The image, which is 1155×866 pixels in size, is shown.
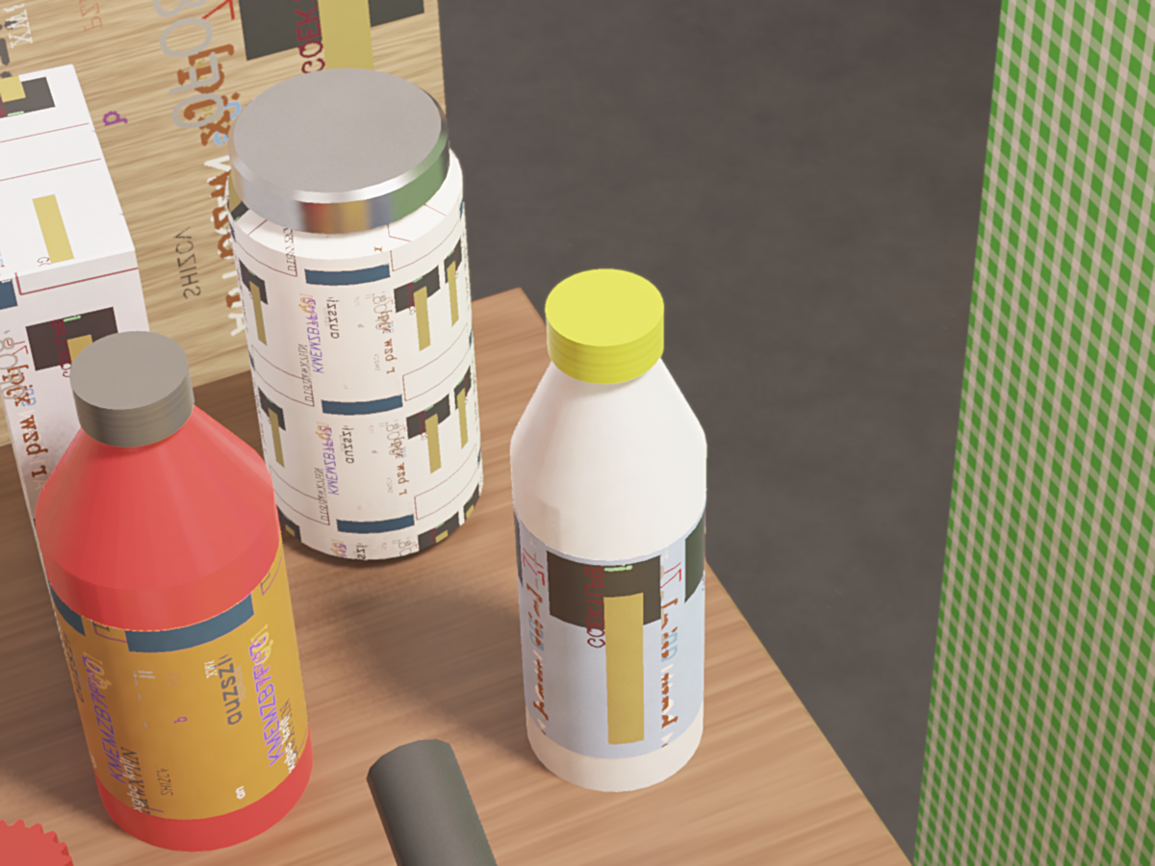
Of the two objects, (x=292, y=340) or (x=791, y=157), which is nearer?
(x=292, y=340)

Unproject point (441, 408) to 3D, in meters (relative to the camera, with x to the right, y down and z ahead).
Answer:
(-0.041, -0.007, 0.787)

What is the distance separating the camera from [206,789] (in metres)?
0.723

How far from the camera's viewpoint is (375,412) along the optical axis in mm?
774

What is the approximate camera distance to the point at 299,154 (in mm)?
735

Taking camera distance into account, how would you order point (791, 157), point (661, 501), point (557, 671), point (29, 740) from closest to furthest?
point (661, 501), point (557, 671), point (29, 740), point (791, 157)

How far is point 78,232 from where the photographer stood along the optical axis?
0.686m

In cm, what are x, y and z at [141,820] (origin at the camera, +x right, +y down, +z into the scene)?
(-12.4, 11.0, 73.7)

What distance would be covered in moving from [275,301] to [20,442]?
0.087 m

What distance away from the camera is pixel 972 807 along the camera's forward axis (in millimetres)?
1207

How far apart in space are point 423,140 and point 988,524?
0.436m

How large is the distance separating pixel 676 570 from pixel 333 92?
7.00 inches

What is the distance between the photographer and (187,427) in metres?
0.666

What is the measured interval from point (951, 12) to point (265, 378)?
62.40 inches

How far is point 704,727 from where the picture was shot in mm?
770

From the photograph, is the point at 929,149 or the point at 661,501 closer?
the point at 661,501

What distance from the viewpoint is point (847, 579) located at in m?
1.775
